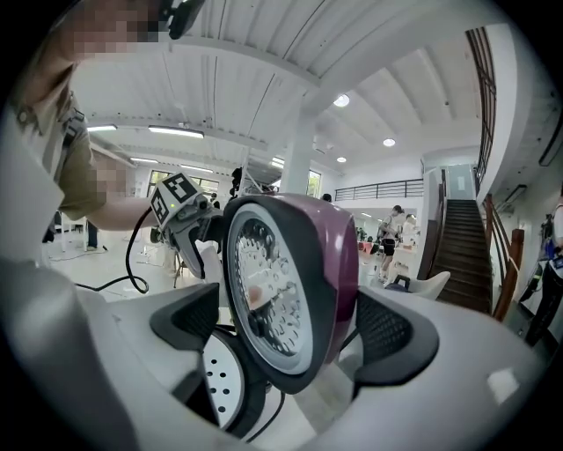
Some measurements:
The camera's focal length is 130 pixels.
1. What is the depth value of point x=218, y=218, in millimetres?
Approximately 267 millimetres.
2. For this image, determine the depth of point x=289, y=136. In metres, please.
Its depth is about 1.495 metres.
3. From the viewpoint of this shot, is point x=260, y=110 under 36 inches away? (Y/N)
N
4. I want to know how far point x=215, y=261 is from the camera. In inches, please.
Looks like 40.3 inches.
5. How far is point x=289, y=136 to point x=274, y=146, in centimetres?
About 105.1 centimetres, straight-line.
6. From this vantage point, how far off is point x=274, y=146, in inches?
I'd estimate 95.0 inches.
